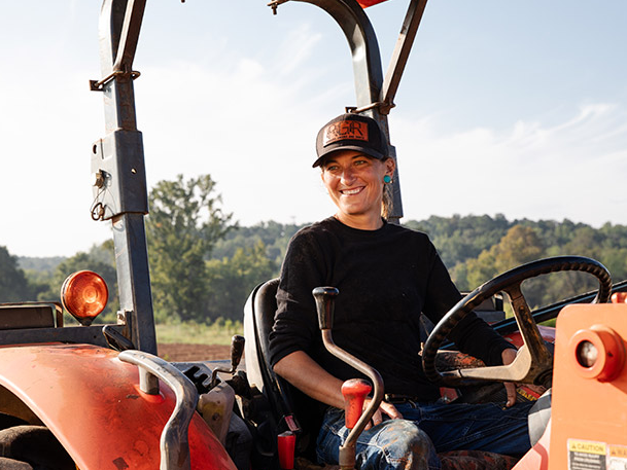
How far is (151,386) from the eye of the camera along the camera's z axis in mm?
2080

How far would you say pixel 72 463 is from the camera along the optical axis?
217 centimetres

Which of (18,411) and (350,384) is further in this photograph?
(18,411)

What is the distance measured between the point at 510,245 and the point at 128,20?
5350 centimetres

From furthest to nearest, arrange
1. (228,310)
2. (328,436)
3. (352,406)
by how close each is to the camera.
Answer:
(228,310) → (328,436) → (352,406)

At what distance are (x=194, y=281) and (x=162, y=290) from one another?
2024 mm

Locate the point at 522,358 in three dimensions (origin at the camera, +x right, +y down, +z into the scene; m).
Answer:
(0.47, 0.28, 1.93)

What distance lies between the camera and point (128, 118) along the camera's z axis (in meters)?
2.63

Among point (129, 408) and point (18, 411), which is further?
point (18, 411)

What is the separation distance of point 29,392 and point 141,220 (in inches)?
27.3

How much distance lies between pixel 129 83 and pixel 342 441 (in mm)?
1260

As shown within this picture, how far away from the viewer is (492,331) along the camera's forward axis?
2791mm

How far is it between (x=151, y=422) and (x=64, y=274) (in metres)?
61.7

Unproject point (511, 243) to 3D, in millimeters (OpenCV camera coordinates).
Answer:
(12648, 527, 54611)

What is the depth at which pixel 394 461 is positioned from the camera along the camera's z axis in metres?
2.05

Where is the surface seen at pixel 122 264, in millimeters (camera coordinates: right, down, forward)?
(-589, 92, 2626)

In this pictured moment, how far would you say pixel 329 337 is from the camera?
1998mm

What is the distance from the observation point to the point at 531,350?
74.8 inches

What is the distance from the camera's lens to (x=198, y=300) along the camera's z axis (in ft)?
172

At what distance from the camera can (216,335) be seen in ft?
147

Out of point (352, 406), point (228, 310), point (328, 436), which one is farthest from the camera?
point (228, 310)

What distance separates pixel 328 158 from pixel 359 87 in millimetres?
605

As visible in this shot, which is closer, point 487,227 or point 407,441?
point 407,441
